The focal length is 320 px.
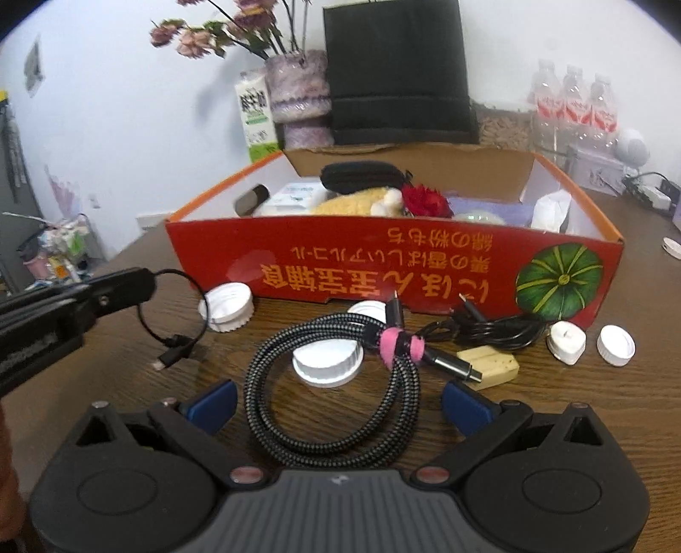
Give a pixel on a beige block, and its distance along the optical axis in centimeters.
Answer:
(490,368), 15.5 centimeters

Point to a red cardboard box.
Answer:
(426, 272)

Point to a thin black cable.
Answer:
(170, 314)

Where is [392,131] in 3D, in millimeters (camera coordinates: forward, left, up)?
(509, -93, 321)

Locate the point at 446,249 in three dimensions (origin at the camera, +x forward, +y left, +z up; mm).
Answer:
(171, -60, 33)

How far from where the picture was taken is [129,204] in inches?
43.26

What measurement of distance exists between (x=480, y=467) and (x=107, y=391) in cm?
25.2

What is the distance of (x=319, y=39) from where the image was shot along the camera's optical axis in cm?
47.0

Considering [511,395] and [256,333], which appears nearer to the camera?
[511,395]

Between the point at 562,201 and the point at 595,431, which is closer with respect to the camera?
the point at 595,431

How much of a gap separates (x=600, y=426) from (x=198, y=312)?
0.27 m

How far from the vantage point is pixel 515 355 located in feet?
0.57

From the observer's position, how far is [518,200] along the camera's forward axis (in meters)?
0.34

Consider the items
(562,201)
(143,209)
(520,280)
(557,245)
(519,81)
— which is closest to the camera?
(557,245)

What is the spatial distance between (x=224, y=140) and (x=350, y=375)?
33.52 inches

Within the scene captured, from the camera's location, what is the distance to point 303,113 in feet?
1.76

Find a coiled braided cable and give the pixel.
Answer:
[332, 391]

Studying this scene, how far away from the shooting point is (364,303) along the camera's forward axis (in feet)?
0.69

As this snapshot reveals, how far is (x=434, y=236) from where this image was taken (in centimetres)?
16.8

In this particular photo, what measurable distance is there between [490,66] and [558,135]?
0.647ft

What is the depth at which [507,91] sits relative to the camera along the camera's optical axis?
0.46 m
